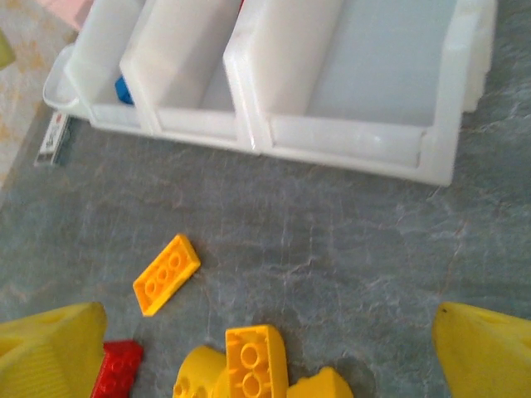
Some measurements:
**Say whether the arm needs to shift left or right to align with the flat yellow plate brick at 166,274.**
left

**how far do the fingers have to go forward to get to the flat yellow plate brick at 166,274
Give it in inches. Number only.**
5.8

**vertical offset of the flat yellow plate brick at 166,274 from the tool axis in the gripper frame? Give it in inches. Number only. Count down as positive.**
4.1

